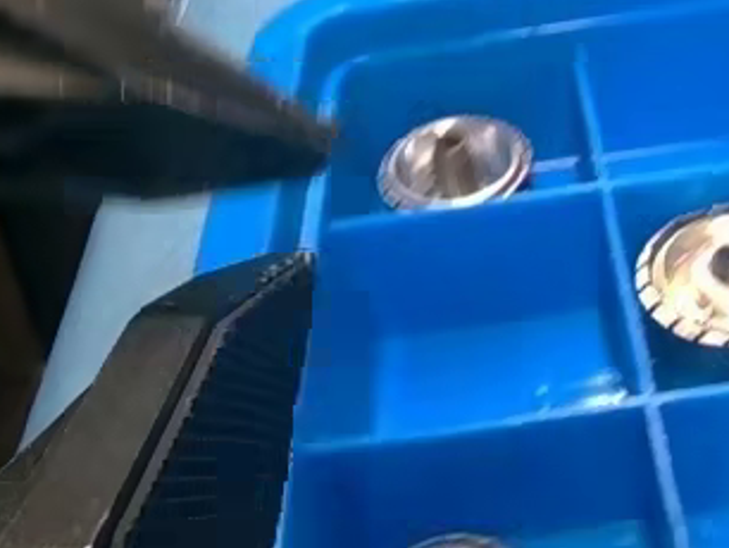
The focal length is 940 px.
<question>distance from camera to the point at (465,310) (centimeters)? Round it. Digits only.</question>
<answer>20</answer>
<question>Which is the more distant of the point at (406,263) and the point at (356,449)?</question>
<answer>point at (406,263)</answer>
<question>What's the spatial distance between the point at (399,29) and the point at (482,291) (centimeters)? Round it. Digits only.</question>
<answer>6</answer>
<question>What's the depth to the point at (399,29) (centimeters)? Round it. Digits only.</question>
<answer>21</answer>
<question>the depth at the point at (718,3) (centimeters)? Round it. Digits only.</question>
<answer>20</answer>
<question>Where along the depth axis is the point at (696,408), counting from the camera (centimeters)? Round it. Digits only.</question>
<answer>15</answer>
